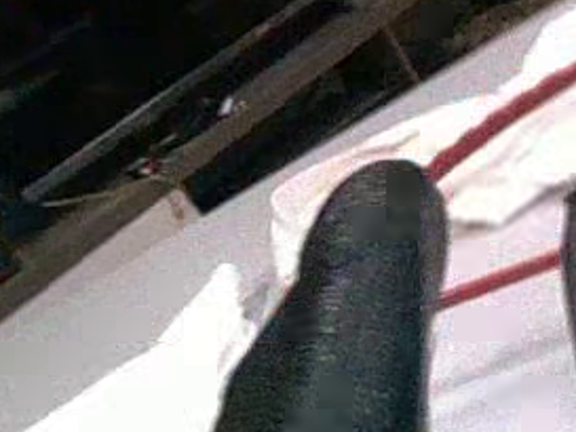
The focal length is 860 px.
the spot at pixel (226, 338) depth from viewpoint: 51.5 cm
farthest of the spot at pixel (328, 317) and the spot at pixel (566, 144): the spot at pixel (566, 144)
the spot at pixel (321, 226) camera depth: 8.9 cm
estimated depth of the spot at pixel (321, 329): 7.0 cm
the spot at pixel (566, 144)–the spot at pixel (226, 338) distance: 22.3 cm
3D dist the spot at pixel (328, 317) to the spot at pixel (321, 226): 1.9 cm
